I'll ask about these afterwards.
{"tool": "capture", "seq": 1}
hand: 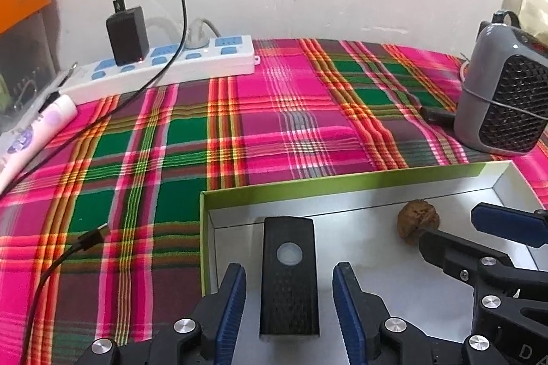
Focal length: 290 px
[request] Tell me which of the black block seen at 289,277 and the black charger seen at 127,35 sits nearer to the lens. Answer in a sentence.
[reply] I'd say the black block.
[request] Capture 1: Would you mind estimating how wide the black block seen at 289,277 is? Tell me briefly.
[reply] Around 2.7 cm across.
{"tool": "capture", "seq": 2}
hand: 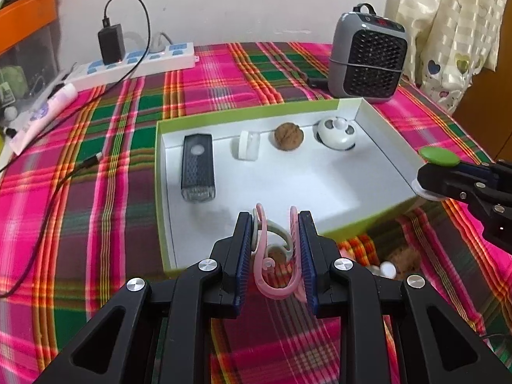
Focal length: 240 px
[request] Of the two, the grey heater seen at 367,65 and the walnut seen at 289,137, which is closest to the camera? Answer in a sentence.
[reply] Pretty sure it's the walnut.
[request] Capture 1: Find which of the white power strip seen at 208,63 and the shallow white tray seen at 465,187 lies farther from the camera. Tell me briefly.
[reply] Looks like the white power strip.
